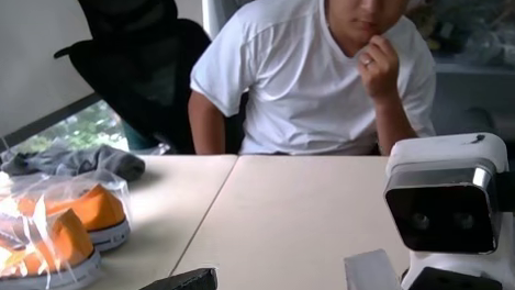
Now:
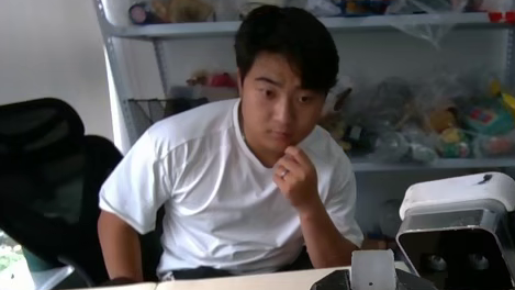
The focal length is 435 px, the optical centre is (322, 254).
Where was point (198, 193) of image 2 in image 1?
[280, 79]
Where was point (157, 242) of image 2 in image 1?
[240, 126]
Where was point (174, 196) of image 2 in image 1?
[257, 80]
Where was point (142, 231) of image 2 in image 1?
[227, 113]
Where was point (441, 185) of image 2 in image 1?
moved
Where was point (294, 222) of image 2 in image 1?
[369, 115]
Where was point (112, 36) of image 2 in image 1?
out of view
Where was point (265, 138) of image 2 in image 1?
[349, 27]
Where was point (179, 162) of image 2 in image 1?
[265, 46]
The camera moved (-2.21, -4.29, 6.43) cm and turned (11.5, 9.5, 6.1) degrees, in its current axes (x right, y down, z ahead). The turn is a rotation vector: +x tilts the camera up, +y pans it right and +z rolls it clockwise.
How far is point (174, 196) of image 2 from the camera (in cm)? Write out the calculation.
Match in image 1: (257, 80)
Lens distortion: small
Without the rotation = (257, 80) rotated by (-11.5, -9.5, -6.1) degrees = (173, 181)
Shift in y = 181 - 196 = -15 px
Pixels from centre = 181 - 254 = -73 px
Depth = (focal length × move down - pixels from centre × move ahead) / shift = (435 × (-4.29) - (-73) × 6.43) / (-15) = (-1866.15 - (-469.39)) / (-15) = -1396.76 / (-15) = 93.1 cm
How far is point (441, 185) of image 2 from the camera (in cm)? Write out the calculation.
Match in image 1: it moved, so can't triangulate
Estimated depth ≈ 17.3 cm
